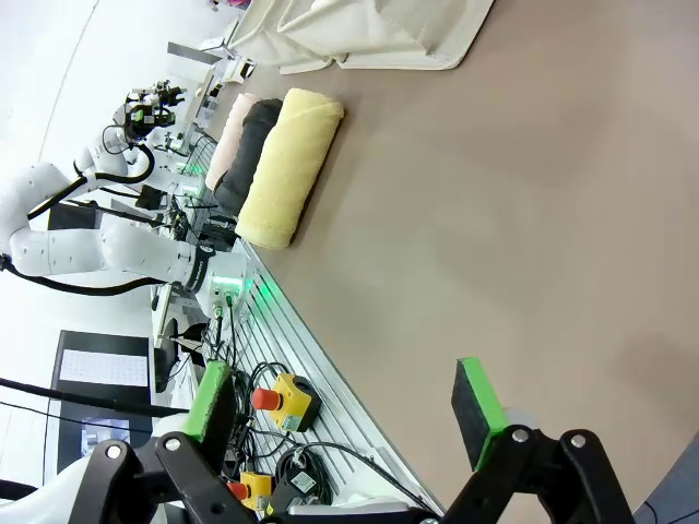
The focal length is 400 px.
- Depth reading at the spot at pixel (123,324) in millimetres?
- about 3820 mm
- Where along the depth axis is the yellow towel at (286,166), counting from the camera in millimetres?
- about 476 mm
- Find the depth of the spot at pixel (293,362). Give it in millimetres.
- about 744 mm
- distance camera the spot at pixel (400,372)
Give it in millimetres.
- about 316 mm
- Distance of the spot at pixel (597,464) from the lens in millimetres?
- about 81 mm
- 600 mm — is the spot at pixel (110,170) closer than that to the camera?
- no
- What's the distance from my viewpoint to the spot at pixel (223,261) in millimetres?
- about 1024 mm
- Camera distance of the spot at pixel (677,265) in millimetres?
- about 161 mm
